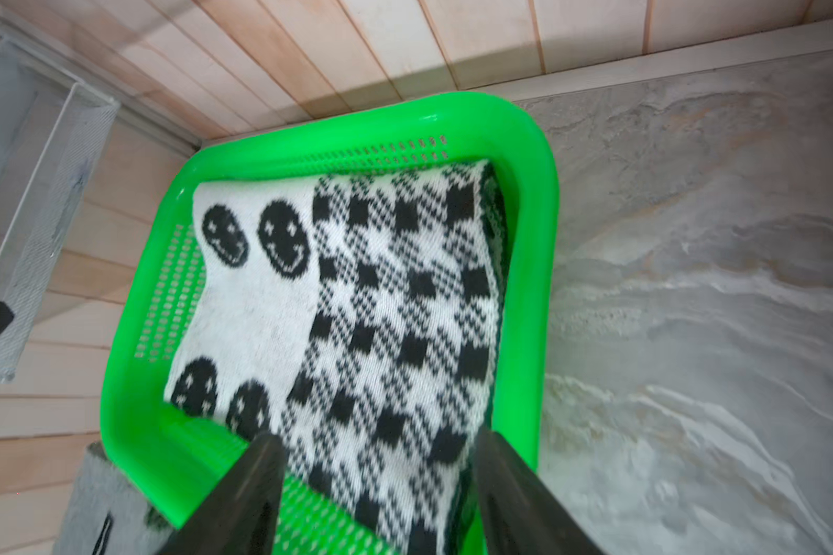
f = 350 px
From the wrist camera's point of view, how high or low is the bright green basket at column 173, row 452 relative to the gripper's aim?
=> You need 170 millimetres down.
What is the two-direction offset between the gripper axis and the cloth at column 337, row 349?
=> Move 36 millimetres to the left and 85 millimetres down.
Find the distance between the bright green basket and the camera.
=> 279 millimetres or so.
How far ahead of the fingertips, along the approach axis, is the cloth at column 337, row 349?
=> About 135 millimetres.
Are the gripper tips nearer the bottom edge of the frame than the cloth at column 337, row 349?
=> Yes.
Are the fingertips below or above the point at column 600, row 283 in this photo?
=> The fingertips appear below the point at column 600, row 283 in the photo.
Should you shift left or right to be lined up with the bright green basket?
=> From what I can see, left.
